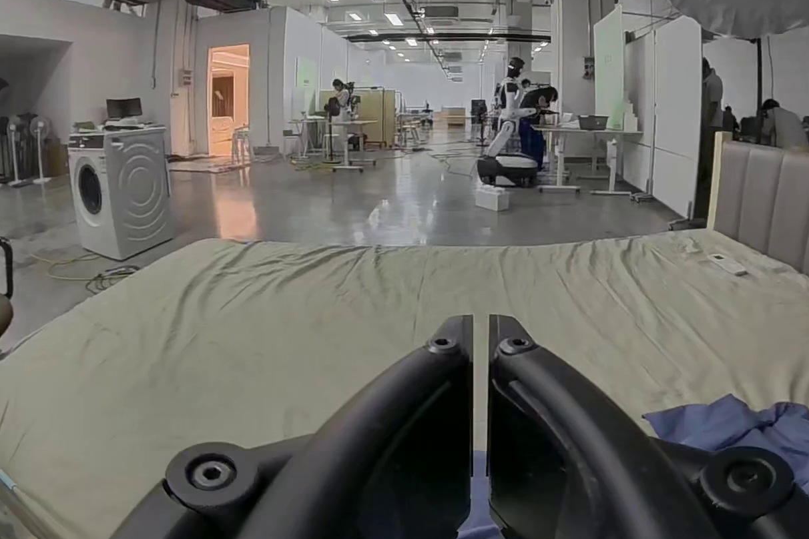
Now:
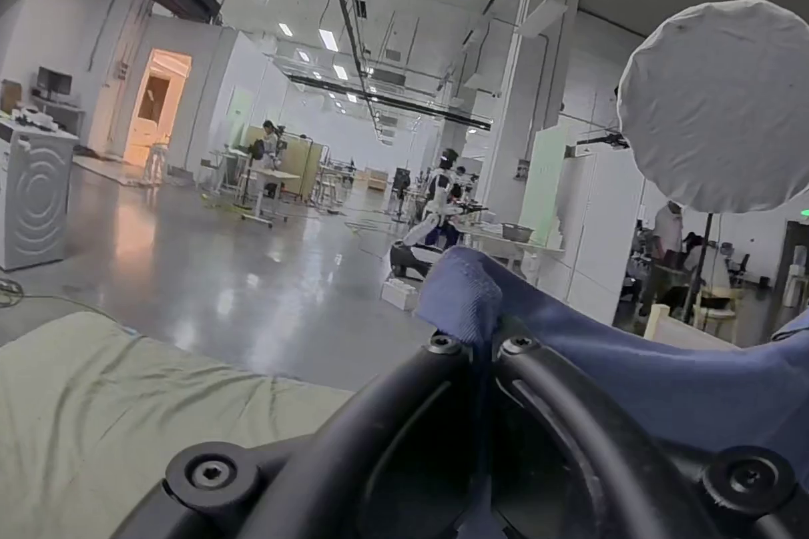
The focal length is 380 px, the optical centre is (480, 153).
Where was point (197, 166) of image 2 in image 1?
[281, 139]
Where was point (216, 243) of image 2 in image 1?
[314, 194]
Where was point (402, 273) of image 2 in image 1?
[492, 181]
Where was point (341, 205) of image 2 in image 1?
[425, 143]
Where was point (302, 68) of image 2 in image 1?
[356, 28]
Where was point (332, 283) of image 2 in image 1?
[430, 205]
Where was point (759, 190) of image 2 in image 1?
[792, 6]
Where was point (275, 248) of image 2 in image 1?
[370, 186]
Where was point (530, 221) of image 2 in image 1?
[604, 110]
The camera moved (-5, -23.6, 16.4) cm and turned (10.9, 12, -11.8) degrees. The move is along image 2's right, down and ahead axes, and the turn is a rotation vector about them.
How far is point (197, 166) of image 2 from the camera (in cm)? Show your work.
Same point in image 1: (281, 139)
Lens distortion: too large to triangulate
Depth by eye ≈ 551.5 cm
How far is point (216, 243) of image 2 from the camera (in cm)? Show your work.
Same point in image 1: (314, 194)
Lens distortion: too large to triangulate
Depth by eye ≈ 330.1 cm
